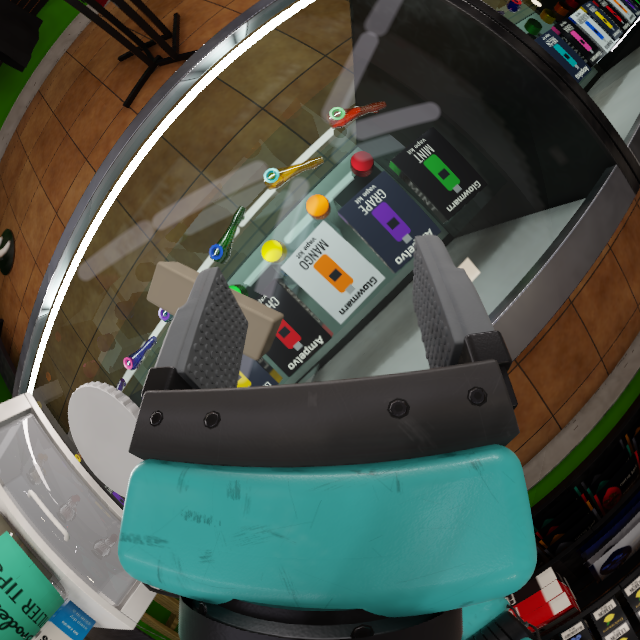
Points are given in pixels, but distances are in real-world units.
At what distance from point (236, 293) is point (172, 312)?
5.9 cm

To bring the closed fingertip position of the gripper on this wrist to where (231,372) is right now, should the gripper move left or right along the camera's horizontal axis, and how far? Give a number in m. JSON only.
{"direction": "left", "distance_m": 0.038}

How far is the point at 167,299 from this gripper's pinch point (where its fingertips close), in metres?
0.171

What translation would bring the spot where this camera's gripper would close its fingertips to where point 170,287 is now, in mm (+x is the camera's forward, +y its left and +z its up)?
(107, 128, 12)

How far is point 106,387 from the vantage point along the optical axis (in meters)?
0.301

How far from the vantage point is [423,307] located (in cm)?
11.2

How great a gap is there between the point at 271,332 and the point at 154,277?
117mm

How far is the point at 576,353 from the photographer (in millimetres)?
1109

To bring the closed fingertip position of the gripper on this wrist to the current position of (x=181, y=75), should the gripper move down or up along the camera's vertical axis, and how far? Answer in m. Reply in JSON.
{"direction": "up", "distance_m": 0.254}

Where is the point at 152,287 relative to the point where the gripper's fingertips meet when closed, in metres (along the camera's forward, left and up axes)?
(0.110, 0.148, 0.013)

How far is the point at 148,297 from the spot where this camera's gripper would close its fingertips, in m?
0.190

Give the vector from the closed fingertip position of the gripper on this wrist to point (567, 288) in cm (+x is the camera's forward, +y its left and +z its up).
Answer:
(9.4, -23.8, 1.5)

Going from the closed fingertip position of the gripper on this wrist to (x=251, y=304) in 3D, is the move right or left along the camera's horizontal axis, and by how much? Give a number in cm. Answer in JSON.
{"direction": "left", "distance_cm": 5.6}

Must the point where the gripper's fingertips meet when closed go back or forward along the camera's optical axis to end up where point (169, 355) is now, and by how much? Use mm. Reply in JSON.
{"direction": "back", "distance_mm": 38}

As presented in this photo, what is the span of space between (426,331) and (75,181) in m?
2.103

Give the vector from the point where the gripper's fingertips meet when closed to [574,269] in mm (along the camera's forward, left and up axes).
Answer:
(90, -247, 33)

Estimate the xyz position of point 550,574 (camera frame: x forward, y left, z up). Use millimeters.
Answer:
(483, -684, -756)

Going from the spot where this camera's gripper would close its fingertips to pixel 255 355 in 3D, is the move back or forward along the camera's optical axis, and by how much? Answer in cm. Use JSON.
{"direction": "forward", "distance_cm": 10.7}

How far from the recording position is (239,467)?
61 millimetres

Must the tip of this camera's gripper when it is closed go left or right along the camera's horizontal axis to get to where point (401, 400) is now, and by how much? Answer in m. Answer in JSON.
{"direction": "right", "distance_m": 0.017}
